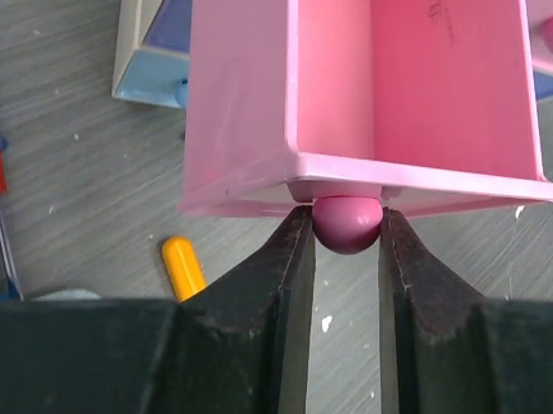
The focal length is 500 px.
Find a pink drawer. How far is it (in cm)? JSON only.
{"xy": [362, 61], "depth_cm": 19.7}
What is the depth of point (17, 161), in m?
0.263
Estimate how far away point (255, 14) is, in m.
0.116
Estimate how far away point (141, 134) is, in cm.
30.0
